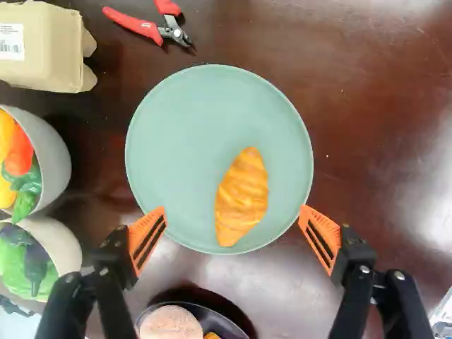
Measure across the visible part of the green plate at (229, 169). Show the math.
Real size ≈ 25.5 cm
Edges: (150, 90), (288, 228)
Size in the image = √((288 - 150)² + (228 - 90)²) = 195 px
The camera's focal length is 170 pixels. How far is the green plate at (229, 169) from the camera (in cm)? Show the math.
Distance = focal length · real size / size in the image = 170 · 25.5 / 195 = 22.2 cm
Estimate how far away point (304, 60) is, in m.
0.194
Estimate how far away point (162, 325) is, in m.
0.276
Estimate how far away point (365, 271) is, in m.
0.101
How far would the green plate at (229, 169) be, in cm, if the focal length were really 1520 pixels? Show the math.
Distance = focal length · real size / size in the image = 1520 · 25.5 / 195 = 198.8 cm
